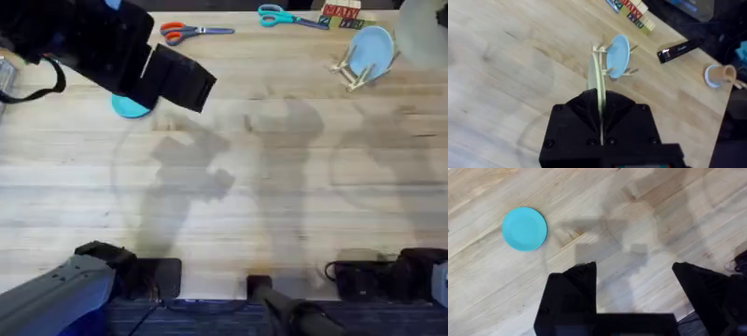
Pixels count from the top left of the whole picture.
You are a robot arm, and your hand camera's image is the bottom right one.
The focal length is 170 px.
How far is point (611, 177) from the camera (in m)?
0.450
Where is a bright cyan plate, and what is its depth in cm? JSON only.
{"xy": [524, 228], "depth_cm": 44.7}
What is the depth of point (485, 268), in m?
0.455
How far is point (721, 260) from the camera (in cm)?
48.1
